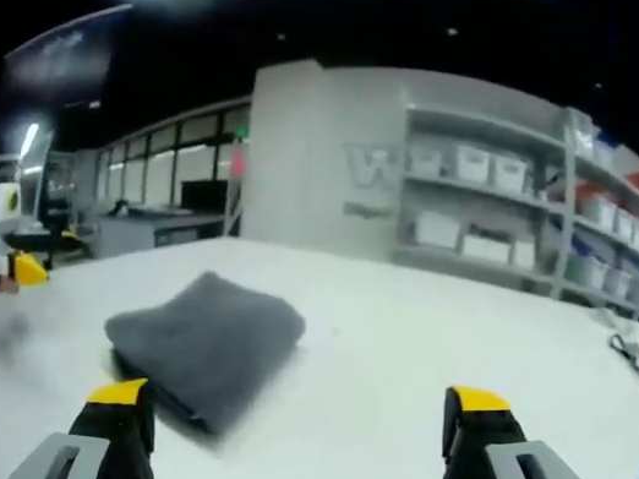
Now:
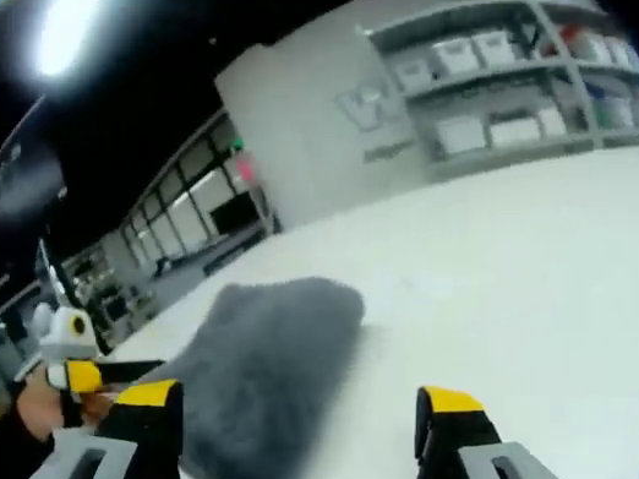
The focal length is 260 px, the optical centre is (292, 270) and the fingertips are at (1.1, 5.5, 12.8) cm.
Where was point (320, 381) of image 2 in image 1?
[259, 372]
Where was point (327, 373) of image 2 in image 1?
[265, 369]
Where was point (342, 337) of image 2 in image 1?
[282, 348]
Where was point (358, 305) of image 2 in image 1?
[300, 330]
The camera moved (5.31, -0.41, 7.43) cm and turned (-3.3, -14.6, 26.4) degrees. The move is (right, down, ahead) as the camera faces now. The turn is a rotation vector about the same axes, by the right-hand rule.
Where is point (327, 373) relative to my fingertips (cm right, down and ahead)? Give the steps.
Match in image 1: (265, 369)
Lens distortion: small
With the camera's turn undone = (265, 369) rotated by (3.3, 14.6, -26.4) degrees = (373, 342)
Disparity in x = 373 − 327 = 46 px
Pixels from centre = 373 − 292 = 81 px
Depth = (focal length × move right − pixels from centre × move ahead) ÷ disparity = (260 × 5.31 − 81 × 7.43) ÷ 46 = (1380.6 − 601.83) ÷ 46 = 778.77 ÷ 46 = 16.9 cm
Right of the camera ≈ 2.4 cm
Down from the camera ≈ 7.1 cm
From the fingertips = (right, down, depth) − fingertips = (2.4, 7.1, 16.9) − (1.1, 5.5, 12.8) = (1.3, 1.6, 4.1) cm
Would closing now pinch that exact spot? no
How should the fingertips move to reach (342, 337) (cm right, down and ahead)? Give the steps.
Match in image 1: (282, 348)
Lens distortion: small
With the camera's turn undone = (282, 348) rotated by (3.3, 14.6, -26.4) degrees = (380, 316)
Disparity in x = 380 − 342 = 38 px
Pixels from centre = 380 − 292 = 88 px
Depth = (focal length × move right − pixels from centre × move ahead) ÷ disparity = (260 × 5.31 − 88 × 7.43) ÷ 38 = (1380.6 − 653.84) ÷ 38 = 726.76 ÷ 38 = 19.1 cm
Right of the camera ≈ 3.8 cm
Down from the camera ≈ 5.1 cm
From the fingertips = (right, down, depth) − fingertips = (3.8, 5.1, 19.1) − (1.1, 5.5, 12.8) = (2.7, -0.4, 6.3) cm
Would closing now pinch that exact spot? no
